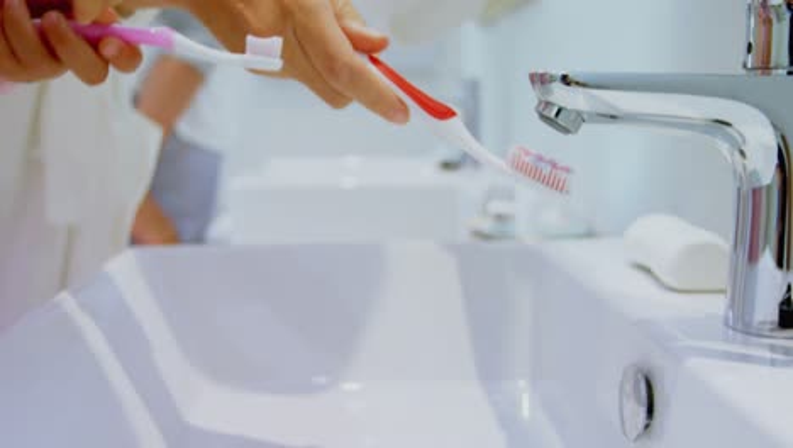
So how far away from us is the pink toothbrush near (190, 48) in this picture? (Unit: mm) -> About 786 millimeters from the camera.
